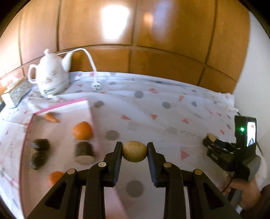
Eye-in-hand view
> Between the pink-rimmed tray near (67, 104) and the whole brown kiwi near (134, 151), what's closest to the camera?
The whole brown kiwi is nearer.
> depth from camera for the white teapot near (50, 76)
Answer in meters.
Approximately 0.265 meters.
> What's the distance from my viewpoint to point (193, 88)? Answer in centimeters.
I'd say 47.2 centimeters.
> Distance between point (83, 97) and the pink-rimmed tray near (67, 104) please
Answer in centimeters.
About 6.2 centimeters.
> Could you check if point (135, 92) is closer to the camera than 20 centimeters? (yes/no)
No.
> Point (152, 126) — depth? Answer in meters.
The depth is 0.260 meters.
